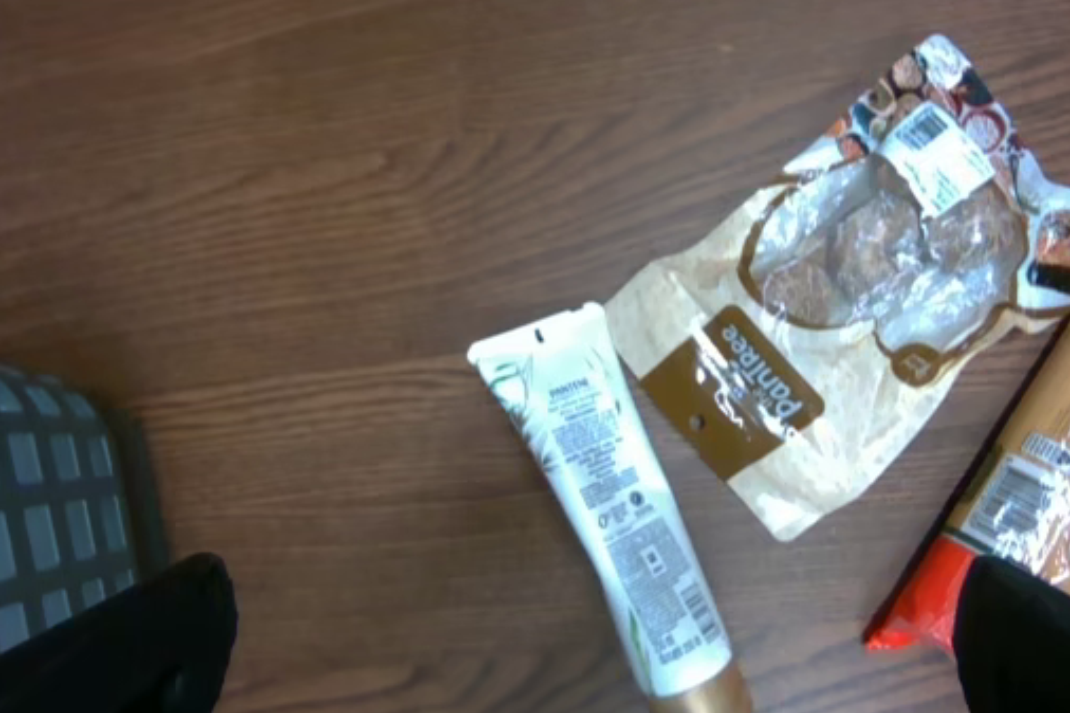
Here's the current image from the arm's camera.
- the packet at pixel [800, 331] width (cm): 14
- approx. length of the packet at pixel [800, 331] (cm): 22
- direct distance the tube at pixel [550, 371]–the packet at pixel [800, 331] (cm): 12
